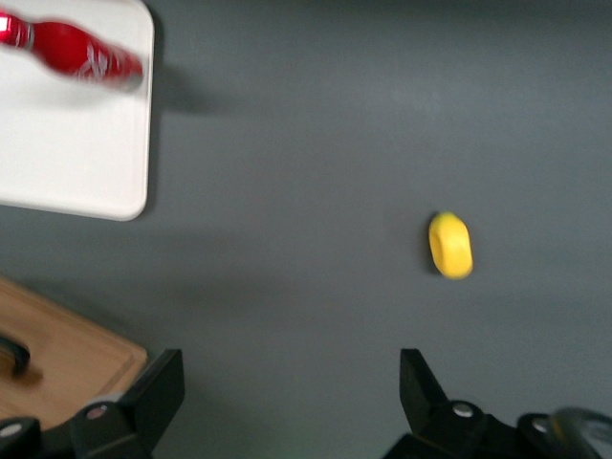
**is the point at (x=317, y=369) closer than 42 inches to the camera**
yes

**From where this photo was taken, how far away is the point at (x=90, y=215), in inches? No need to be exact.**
19 inches or so.

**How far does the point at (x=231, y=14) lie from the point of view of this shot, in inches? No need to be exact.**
Depth: 17 inches.

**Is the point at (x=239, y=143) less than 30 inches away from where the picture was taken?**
yes

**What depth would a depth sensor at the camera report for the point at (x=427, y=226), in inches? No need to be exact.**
About 19 inches from the camera.

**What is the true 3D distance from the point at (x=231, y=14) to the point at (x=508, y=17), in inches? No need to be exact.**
13 inches

